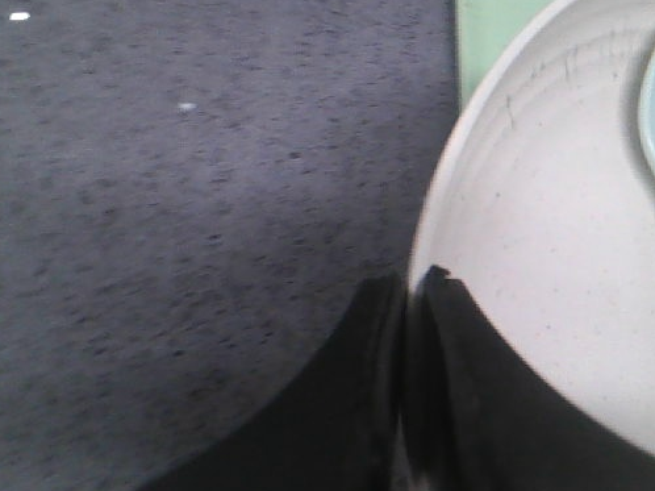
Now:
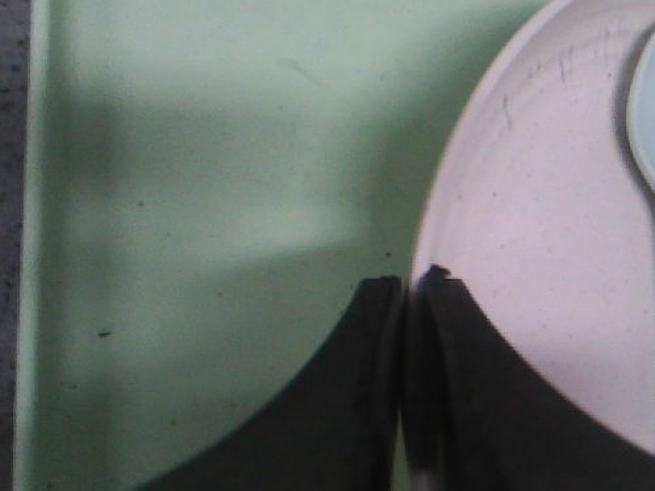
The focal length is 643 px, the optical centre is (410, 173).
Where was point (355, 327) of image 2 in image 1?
on the gripper
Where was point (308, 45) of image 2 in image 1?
hidden
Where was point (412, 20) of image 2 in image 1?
hidden
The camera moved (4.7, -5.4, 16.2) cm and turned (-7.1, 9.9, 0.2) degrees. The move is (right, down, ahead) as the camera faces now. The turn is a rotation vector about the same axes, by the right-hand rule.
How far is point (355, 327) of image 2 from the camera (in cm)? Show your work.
Same point in image 1: it moves with the camera, so can't triangulate
Estimated depth ≈ 10.0 cm
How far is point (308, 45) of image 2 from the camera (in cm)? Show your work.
Same point in image 1: hidden, so can't triangulate
Estimated depth ≈ 17.3 cm
